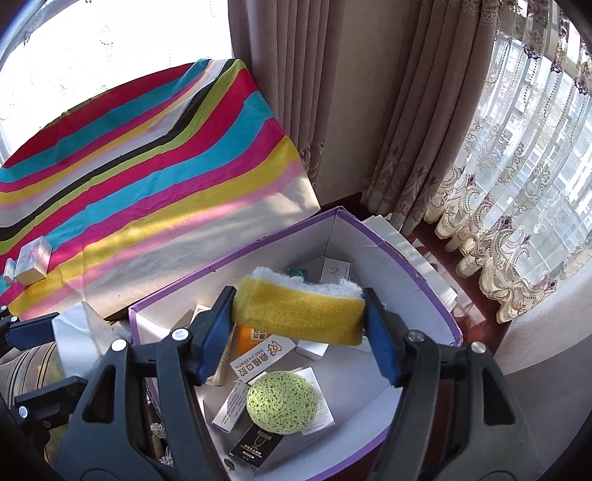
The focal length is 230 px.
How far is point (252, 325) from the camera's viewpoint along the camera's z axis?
3.68 inches

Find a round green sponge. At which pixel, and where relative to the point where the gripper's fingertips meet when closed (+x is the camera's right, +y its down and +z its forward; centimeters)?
(283, 402), offset (-1.8, 14.9, 6.6)

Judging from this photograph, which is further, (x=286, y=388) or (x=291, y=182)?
(x=291, y=182)

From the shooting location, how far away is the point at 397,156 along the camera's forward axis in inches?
31.70

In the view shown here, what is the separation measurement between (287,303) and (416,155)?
82.2cm

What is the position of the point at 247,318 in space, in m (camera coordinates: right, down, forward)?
(-0.023, 0.039, 0.094)

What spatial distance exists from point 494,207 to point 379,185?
1.692 feet

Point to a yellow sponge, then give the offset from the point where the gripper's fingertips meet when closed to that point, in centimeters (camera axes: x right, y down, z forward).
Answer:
(300, 315), offset (-0.1, 0.1, -3.4)

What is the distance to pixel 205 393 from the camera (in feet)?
0.735

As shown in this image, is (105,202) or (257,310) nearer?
(257,310)

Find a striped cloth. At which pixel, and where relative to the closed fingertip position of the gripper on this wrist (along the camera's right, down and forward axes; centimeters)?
[148, 167], offset (-28.4, -15.5, 21.8)

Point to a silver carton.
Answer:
[35,261]

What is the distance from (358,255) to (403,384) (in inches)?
10.14

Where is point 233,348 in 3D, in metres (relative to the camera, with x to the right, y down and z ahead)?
(-0.085, 0.151, 0.255)

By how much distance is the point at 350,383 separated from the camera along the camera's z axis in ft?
0.827

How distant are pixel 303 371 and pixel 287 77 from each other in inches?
21.22

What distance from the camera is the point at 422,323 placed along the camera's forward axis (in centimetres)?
24.4

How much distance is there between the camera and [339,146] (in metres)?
0.797

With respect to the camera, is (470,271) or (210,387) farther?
(470,271)

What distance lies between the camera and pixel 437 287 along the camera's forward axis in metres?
0.356

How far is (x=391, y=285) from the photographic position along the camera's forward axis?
10.93 inches

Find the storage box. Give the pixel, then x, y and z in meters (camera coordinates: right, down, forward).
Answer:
(407,266), at (0.130, 0.044, 0.251)
